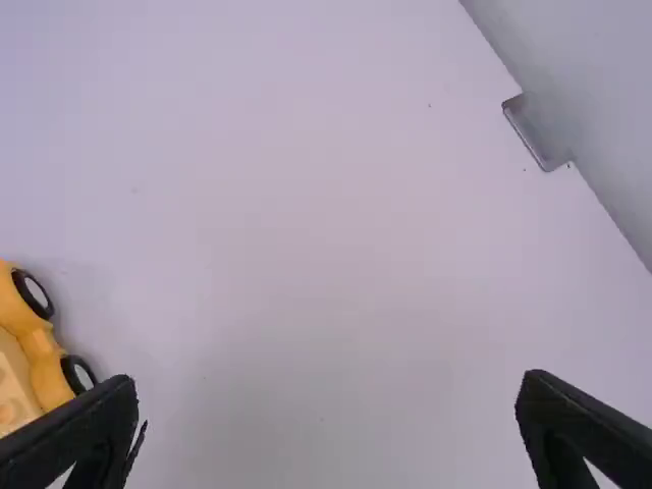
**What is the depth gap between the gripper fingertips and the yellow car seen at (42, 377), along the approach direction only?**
5.6 cm

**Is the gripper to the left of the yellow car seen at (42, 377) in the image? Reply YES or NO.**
NO

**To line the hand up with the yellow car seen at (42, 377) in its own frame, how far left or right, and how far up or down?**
left 12.1 cm / down 4.9 cm

